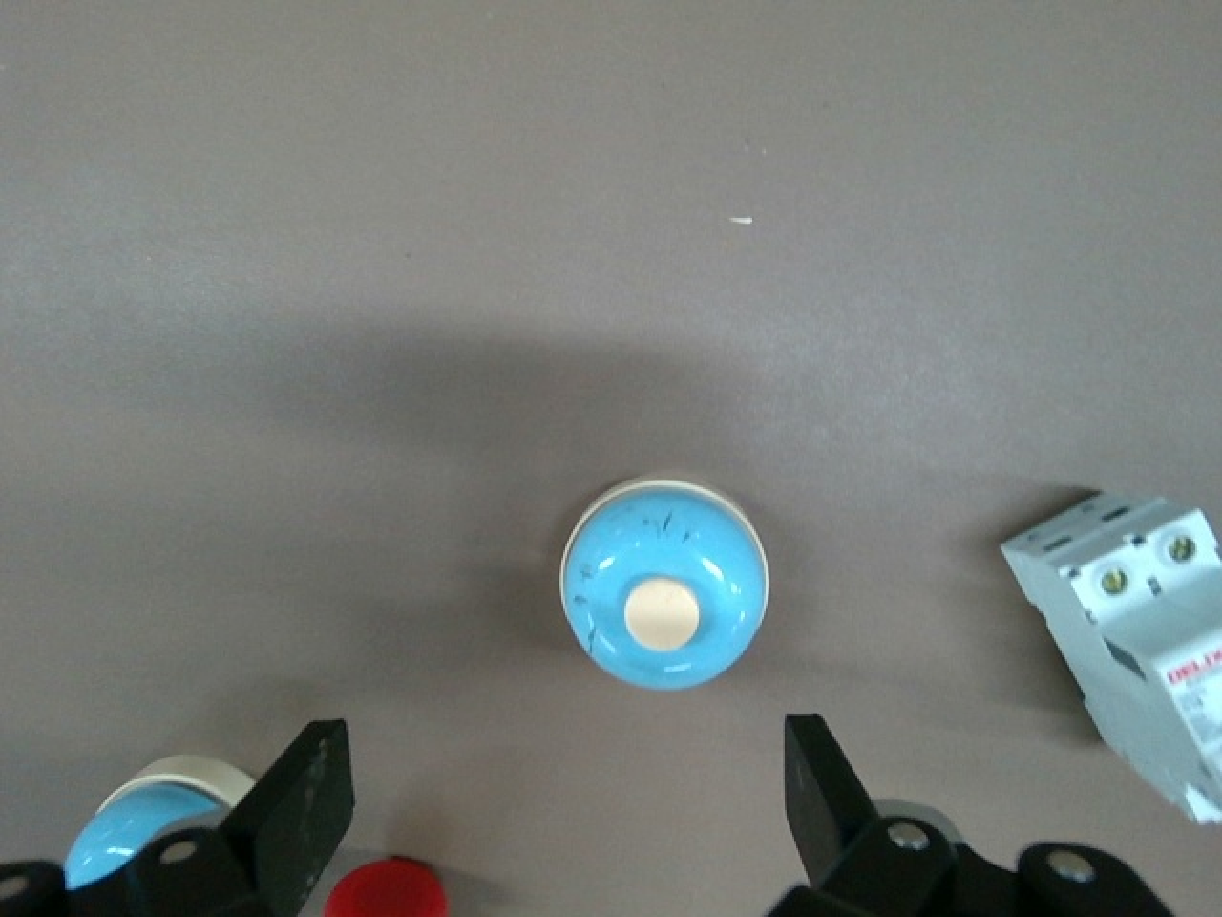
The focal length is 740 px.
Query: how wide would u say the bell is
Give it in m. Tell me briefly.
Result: Around 0.059 meters, I'd say.
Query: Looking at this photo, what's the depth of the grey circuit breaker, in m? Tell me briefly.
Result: Roughly 0.175 meters.
